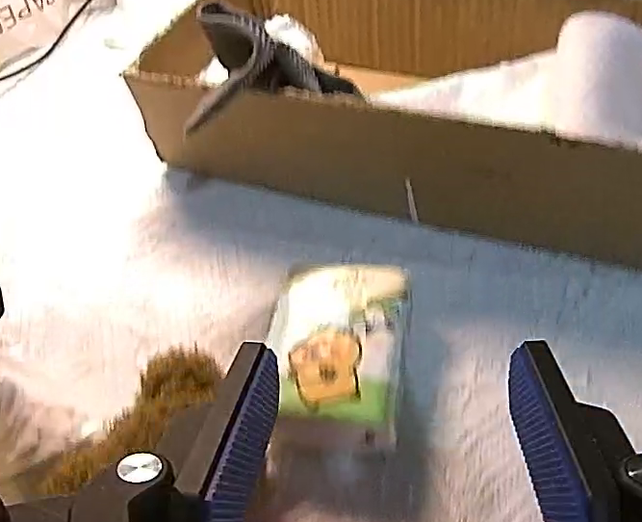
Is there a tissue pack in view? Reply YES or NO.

YES

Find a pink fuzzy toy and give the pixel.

I don't see any pink fuzzy toy in this image.

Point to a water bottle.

I'd need a view that shows the water bottle, and this one doesn't.

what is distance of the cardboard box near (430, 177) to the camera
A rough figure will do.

9 inches

